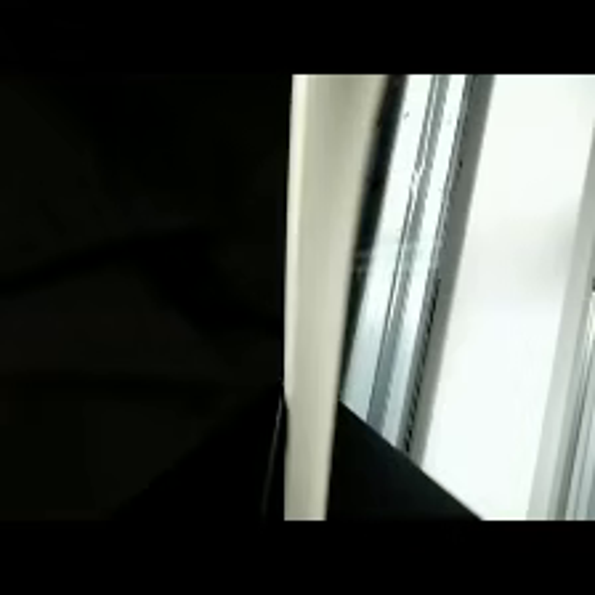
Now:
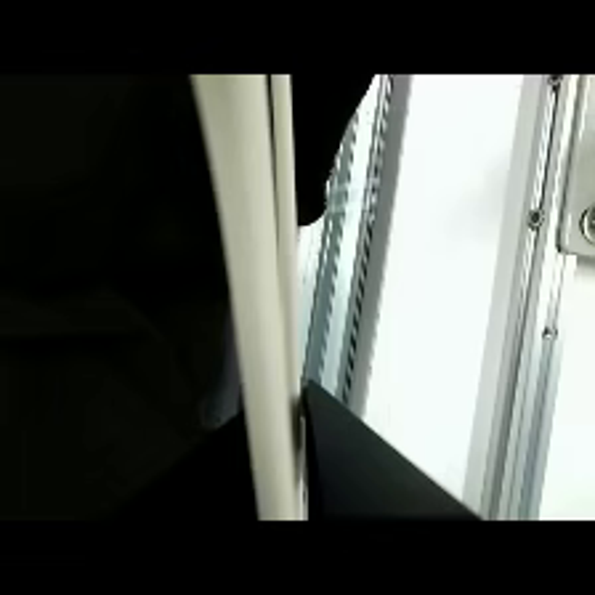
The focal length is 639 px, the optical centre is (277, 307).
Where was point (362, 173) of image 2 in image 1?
[430, 237]
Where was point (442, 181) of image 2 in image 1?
[507, 246]
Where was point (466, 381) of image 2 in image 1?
[527, 438]
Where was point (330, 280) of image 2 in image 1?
[396, 334]
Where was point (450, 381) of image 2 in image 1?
[510, 437]
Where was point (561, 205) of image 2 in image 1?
out of view
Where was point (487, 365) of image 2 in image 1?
[549, 424]
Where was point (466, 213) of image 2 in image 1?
[530, 277]
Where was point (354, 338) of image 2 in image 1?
[417, 390]
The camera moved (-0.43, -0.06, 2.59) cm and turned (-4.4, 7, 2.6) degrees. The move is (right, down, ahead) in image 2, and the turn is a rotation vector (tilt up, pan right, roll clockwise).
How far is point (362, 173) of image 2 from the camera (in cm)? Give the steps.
In image 1: (430, 237)
Lens distortion: small
Without the rotation = (430, 237) rotated by (4.4, -7, -2.6) degrees = (346, 184)
Parallax in x = 346 − 362 = -16 px
Pixels from centre = 346 − 277 = 69 px
Depth = (focal length × move right − pixels from centre × move ahead) ÷ parallax = (639 × (-0.43) − 69 × 2.59) ÷ (-16) = (-274.77 − 178.71) ÷ (-16) = -453.48 ÷ (-16) = 28.3 cm
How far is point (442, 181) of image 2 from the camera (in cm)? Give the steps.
In image 1: (507, 246)
Lens distortion: small
Without the rotation = (507, 246) rotated by (4.4, -7, -2.6) degrees = (420, 191)
Parallax in x = 420 − 442 = -22 px
Pixels from centre = 420 − 277 = 143 px
Depth = (focal length × move right − pixels from centre × move ahead) ÷ parallax = (639 × (-0.43) − 143 × 2.59) ÷ (-22) = (-274.77 − 370.37) ÷ (-22) = -645.14 ÷ (-22) = 29.3 cm
